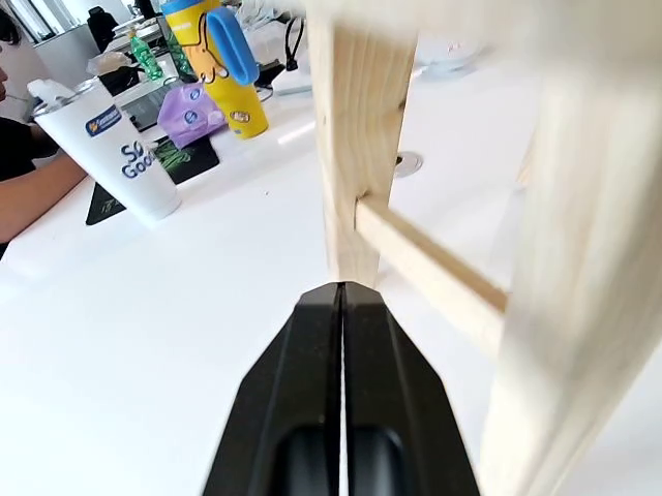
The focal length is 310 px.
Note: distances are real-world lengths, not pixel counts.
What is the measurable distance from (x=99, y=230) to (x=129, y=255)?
4.91 inches

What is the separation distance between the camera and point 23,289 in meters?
0.42

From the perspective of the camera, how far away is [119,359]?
0.957 ft

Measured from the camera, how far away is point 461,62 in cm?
50.0

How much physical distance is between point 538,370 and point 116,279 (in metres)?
0.44

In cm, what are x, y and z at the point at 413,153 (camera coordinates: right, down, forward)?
(9.4, -14.6, 38.9)

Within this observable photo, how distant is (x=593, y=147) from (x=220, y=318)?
0.948ft

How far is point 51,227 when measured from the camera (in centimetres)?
54.3

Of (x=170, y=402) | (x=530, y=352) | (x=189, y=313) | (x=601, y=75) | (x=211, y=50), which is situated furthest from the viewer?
(x=211, y=50)

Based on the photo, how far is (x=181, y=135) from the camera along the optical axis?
1.997ft

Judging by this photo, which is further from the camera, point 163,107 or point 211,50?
point 163,107

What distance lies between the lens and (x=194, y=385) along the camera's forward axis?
252mm

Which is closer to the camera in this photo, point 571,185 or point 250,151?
point 571,185

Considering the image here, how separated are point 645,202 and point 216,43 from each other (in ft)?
1.87

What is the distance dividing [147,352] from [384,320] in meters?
0.29

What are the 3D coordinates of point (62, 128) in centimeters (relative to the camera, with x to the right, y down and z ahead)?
(-31.1, -16.1, 35.2)

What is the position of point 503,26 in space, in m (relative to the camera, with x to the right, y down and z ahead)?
(0.035, -0.052, 0.067)

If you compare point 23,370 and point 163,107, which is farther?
point 163,107

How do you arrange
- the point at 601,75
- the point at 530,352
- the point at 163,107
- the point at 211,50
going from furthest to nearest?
the point at 163,107
the point at 211,50
the point at 530,352
the point at 601,75

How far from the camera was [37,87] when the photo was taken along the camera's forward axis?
0.32 m

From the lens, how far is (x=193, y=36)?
463 mm

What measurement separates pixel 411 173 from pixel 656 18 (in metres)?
0.31

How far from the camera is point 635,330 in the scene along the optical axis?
78mm
